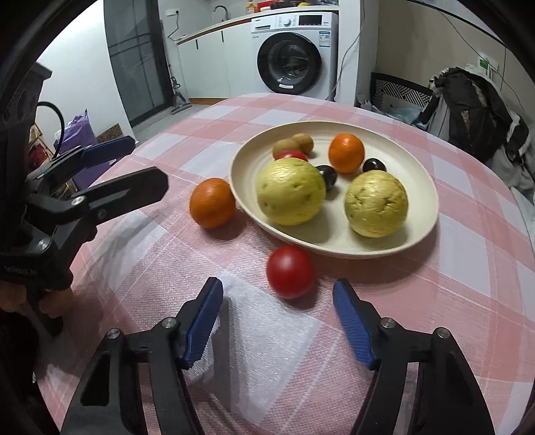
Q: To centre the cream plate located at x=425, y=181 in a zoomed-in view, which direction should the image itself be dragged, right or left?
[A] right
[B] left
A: B
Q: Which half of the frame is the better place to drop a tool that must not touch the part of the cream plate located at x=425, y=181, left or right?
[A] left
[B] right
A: A
